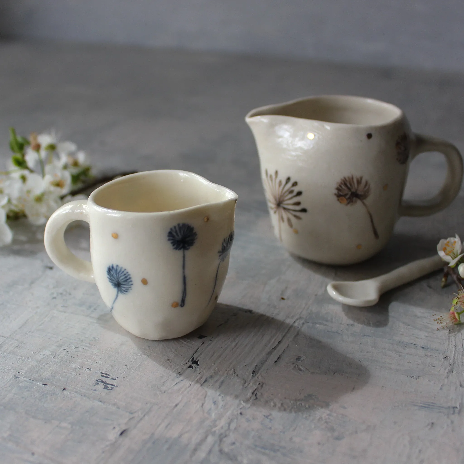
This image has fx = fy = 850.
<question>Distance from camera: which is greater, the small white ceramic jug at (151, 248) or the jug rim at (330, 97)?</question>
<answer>the jug rim</answer>
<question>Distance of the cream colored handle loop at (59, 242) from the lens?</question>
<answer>about 42.5 cm</answer>
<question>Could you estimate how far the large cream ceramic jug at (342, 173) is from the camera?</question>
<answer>about 45.6 cm</answer>
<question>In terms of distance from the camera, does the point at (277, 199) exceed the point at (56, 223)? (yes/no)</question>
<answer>yes</answer>
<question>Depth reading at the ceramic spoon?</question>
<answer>about 46.1 cm</answer>
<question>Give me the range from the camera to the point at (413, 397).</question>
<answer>about 38.7 cm</answer>
